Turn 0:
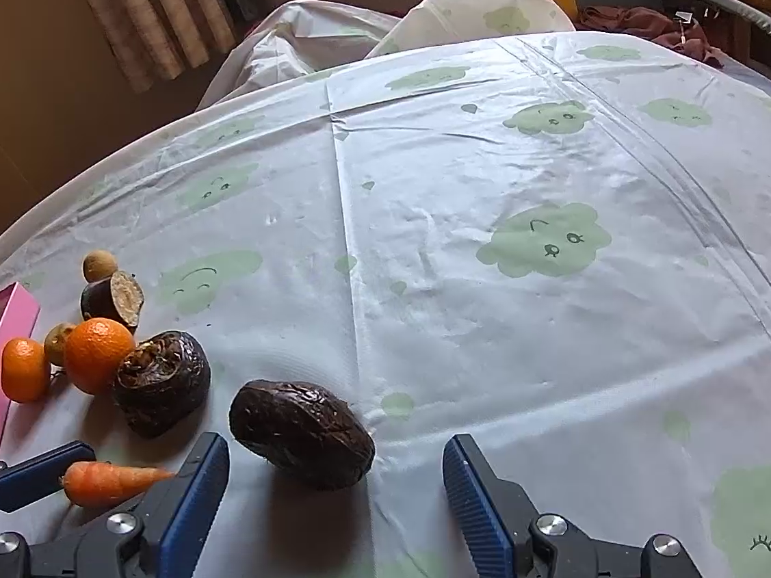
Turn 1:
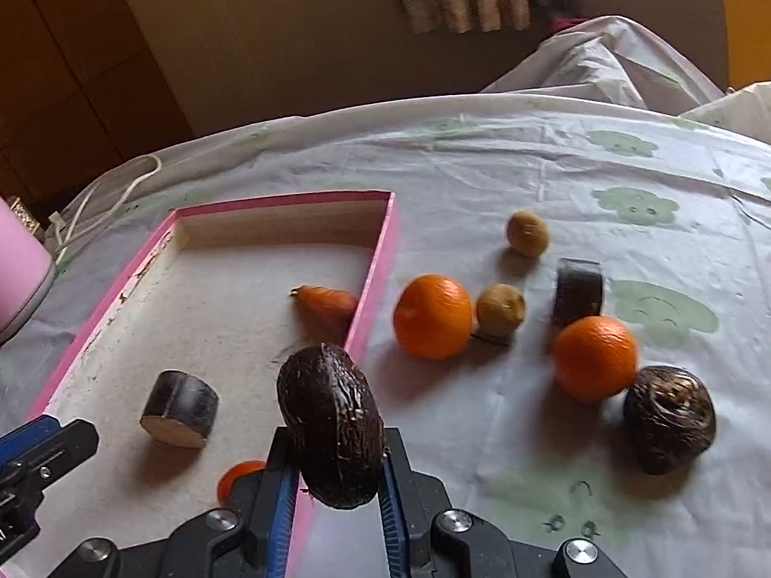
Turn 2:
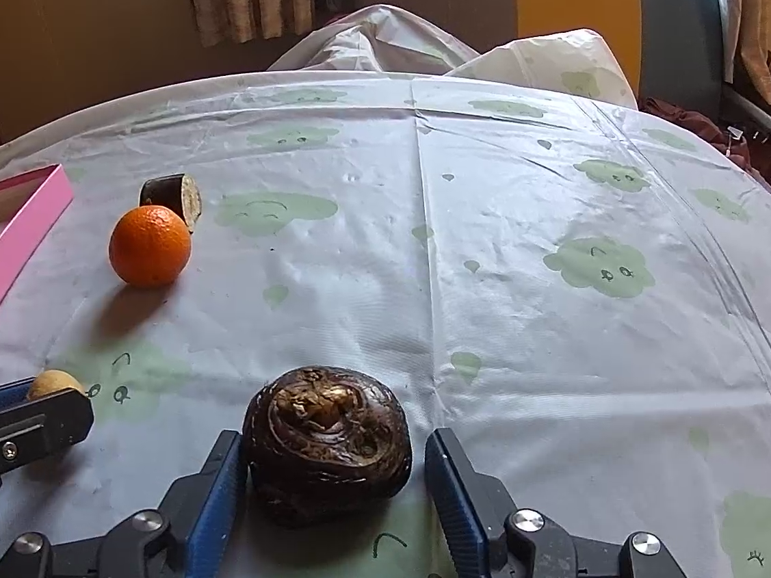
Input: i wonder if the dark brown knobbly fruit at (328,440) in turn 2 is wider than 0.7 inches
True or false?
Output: True
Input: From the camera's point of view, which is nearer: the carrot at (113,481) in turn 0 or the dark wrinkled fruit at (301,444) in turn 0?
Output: Looks like the dark wrinkled fruit.
